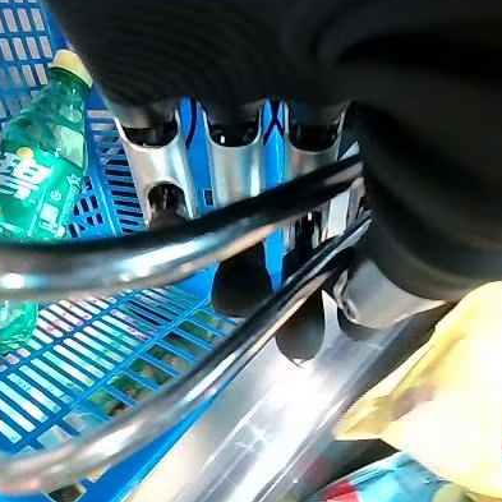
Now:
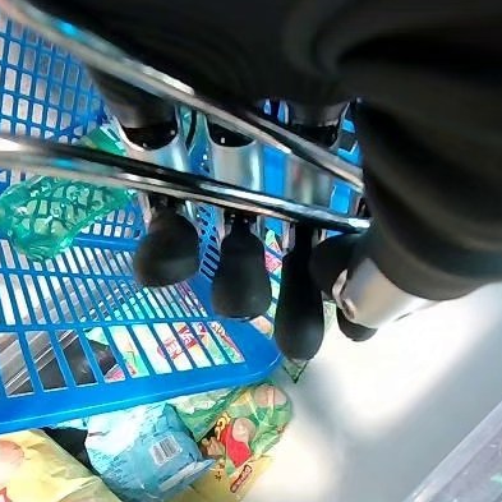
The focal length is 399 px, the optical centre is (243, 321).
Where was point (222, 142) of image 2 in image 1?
on the gripper
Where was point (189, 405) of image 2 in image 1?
hidden
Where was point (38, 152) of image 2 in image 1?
moved
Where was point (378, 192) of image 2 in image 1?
on the gripper
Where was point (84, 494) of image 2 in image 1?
out of view
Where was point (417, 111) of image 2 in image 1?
on the gripper
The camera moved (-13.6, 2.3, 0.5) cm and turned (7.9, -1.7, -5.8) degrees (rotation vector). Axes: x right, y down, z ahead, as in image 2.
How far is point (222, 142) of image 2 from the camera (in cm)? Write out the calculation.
Match in image 1: it moves with the camera, so can't triangulate
Estimated depth ≈ 11.9 cm
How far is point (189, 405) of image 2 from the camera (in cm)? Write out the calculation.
Match in image 1: hidden, so can't triangulate
Estimated depth ≈ 55.6 cm
